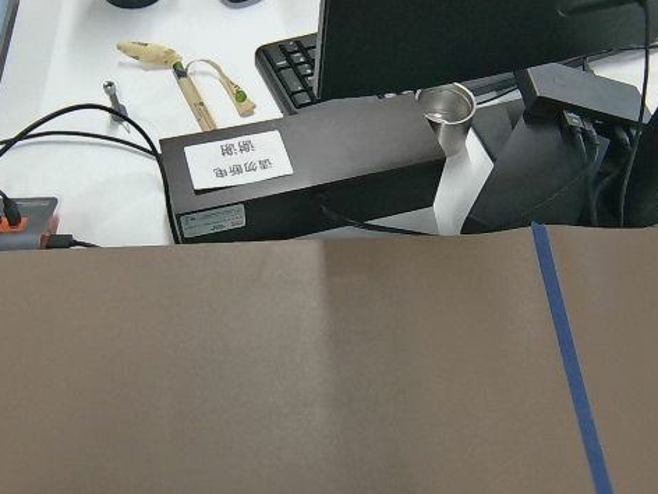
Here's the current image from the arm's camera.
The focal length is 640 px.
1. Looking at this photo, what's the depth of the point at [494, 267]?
434 millimetres.
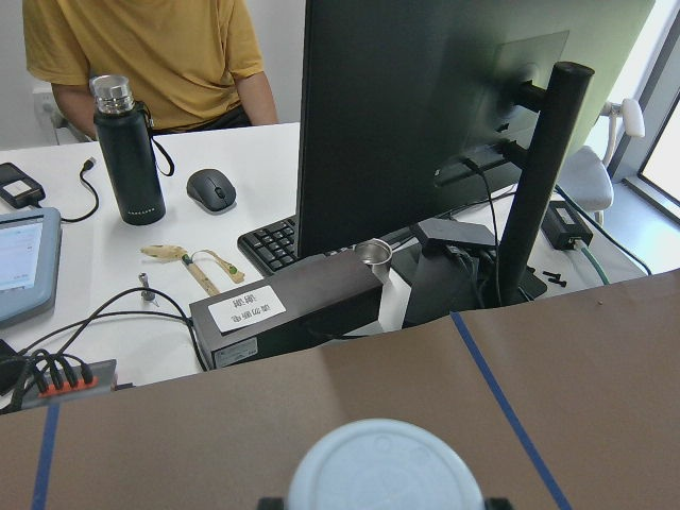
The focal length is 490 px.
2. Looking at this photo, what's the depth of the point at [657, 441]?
440 millimetres.
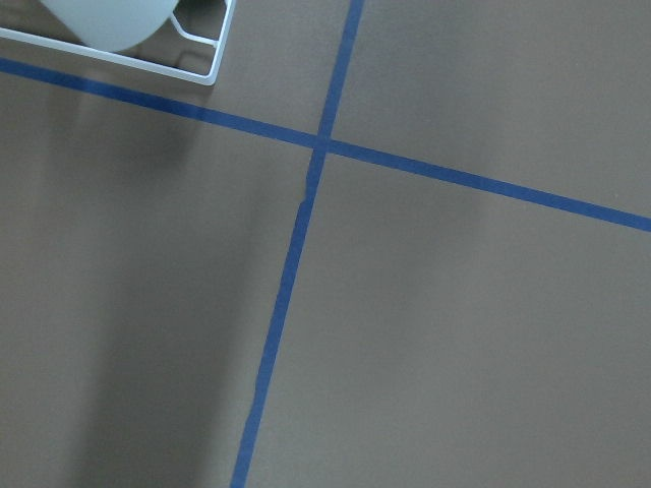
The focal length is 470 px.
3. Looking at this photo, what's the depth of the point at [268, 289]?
336 millimetres.
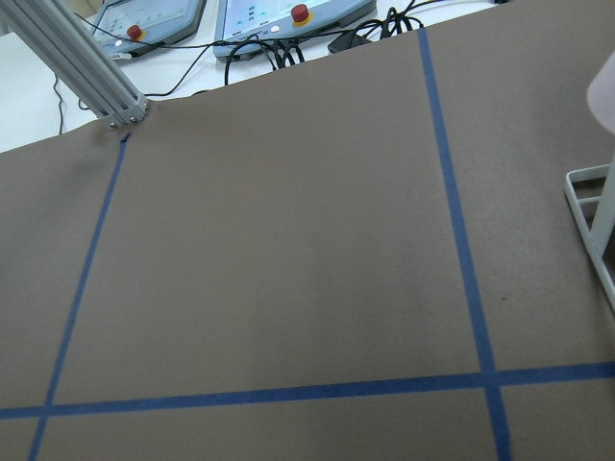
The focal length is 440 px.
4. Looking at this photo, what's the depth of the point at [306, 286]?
389 millimetres.
